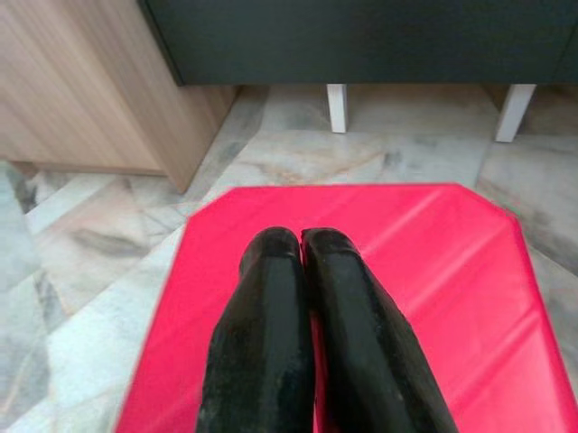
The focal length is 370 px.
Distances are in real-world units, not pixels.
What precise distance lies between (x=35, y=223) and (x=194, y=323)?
97.1 centimetres

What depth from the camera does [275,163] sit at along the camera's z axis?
95.2 cm

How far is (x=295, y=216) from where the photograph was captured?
0.954ft

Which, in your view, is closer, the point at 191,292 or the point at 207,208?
the point at 191,292

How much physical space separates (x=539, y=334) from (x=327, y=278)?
195 mm

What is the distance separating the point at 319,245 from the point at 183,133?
899mm

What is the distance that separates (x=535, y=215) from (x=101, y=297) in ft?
3.09

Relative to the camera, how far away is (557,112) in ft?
2.89

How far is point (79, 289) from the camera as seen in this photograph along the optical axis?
32.95 inches

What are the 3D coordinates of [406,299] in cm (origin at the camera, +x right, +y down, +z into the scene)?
(7.5, 5.4, 22.9)

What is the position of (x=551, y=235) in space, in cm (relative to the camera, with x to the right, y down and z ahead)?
(51.5, 4.4, 70.5)

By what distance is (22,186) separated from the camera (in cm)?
110.1

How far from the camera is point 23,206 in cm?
104.5

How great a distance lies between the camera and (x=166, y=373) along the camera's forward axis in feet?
0.76

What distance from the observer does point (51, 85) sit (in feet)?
2.44

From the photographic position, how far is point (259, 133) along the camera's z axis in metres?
1.04

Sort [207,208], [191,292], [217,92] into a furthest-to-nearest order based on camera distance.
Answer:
[217,92] → [207,208] → [191,292]

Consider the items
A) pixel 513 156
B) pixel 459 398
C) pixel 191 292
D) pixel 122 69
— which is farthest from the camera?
pixel 513 156

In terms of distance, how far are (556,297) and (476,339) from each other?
1.852ft

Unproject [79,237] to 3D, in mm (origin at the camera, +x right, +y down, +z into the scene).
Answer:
(-529, 62, 929)

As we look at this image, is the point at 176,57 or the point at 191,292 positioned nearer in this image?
the point at 191,292

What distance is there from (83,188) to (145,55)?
0.47 metres

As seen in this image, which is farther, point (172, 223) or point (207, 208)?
point (172, 223)
